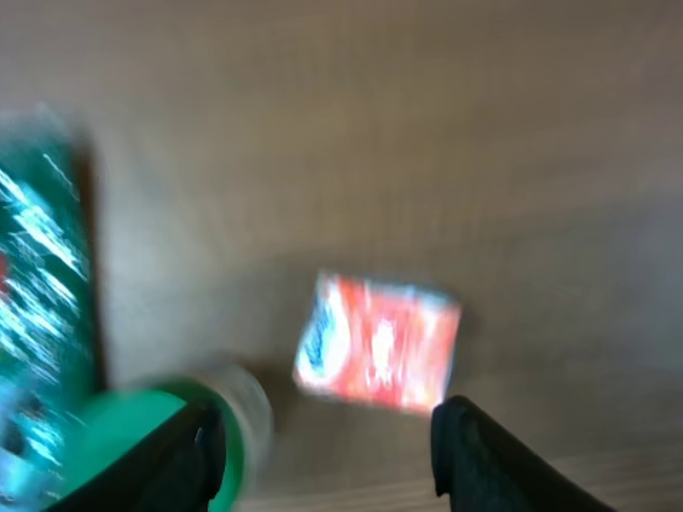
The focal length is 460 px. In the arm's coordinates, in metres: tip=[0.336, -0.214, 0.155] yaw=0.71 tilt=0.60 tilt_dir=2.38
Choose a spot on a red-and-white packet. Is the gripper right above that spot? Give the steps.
Red-and-white packet: pixel (379, 342)
Going straight down, the gripper lands at: (349, 363)
Error right in the picture ≈ 0.015 m
Error up in the picture ≈ 0.011 m
Picture right, in the arm's axes = (cos(yaw), sin(yaw)) = (cos(0.71), sin(0.71)) = (0.758, 0.652)
Picture up, in the arm's axes = (-sin(yaw), cos(yaw)) = (-0.652, 0.758)
Move = error right × picture right + error up × picture up = 0.015 × (0.758, 0.652) + 0.011 × (-0.652, 0.758) = (0.004, 0.018) m
Target = tip + move = (0.336, -0.214) + (0.004, 0.018) = (0.340, -0.196) m
Length of the move = √(0.004² + 0.018²) = 0.018 m
Lined up (within 0.02 m)? 0.018 < 0.02, so yes
